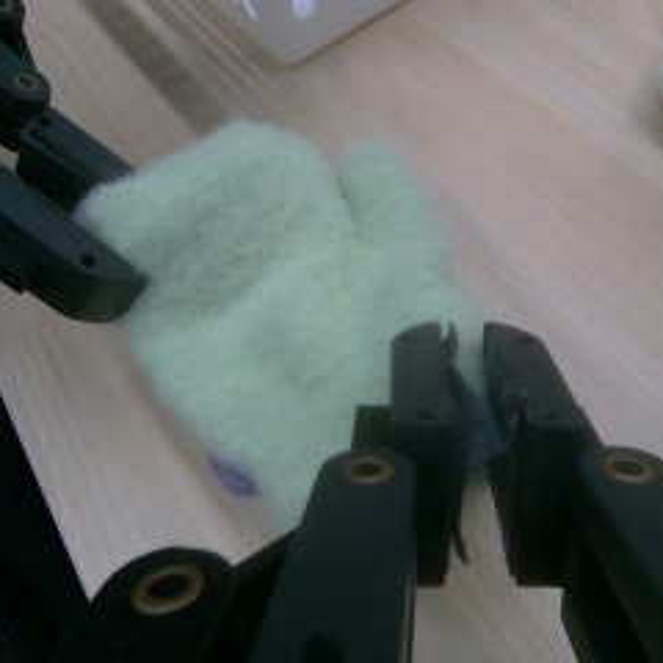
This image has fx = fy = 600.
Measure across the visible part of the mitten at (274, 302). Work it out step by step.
Actual span ≈ 7.4 cm
Edges: (154, 386), (426, 197)
Span in pixels = √((426 − 154)² + (386 − 197)²) = 331 px
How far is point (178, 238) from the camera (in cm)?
12.1
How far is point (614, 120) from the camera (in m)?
0.192
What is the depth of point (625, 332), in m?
0.158
